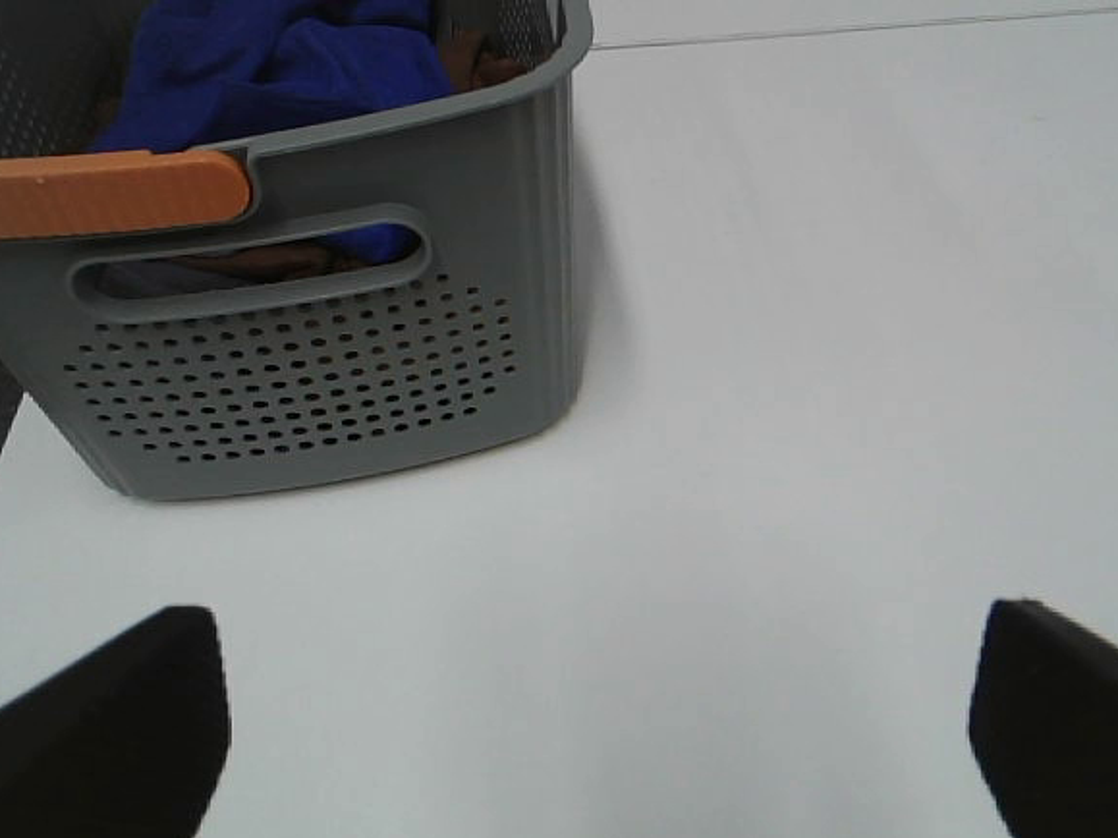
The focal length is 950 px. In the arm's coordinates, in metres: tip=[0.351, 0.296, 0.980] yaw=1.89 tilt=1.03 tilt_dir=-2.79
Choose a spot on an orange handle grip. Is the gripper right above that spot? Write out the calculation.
Orange handle grip: at (112, 194)
Where the gripper would land: below the image
Offset right in the image ~ -0.149 m
Offset up in the image ~ 0.185 m
Image right, in the arm's axes = (cos(yaw), sin(yaw)) = (cos(1.89), sin(1.89)) = (-0.314, 0.949)
Image up, in the arm's axes = (-sin(yaw), cos(yaw)) = (-0.949, -0.314)
Move = offset right * image right + offset up * image up = -0.149 * (-0.314, 0.949) + 0.185 * (-0.949, -0.314) = (-0.129, -0.199) m
New position = tip + move = (0.351, 0.296) + (-0.129, -0.199) = (0.222, 0.097) m
Length of the move = sqrt((-0.129)**2 + (-0.199)**2) = 0.237 m
Lined up (within 0.02 m)? 0.237 >= 0.02, so no
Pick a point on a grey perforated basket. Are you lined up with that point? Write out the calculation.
Grey perforated basket: at (315, 369)
Where the gripper would land: below the image
Offset right in the image ~ -0.118 m
Offset up in the image ~ 0.202 m
Image right, in the arm's axes = (cos(yaw), sin(yaw)) = (cos(1.89), sin(1.89)) = (-0.314, 0.949)
Image up, in the arm's axes = (-sin(yaw), cos(yaw)) = (-0.949, -0.314)
Move = offset right * image right + offset up * image up = -0.118 * (-0.314, 0.949) + 0.202 * (-0.949, -0.314) = (-0.155, -0.175) m
New position = tip + move = (0.351, 0.296) + (-0.155, -0.175) = (0.196, 0.121) m
Length of the move = sqrt((-0.155)**2 + (-0.175)**2) = 0.234 m
Lined up (within 0.02 m)? 0.234 >= 0.02, so no
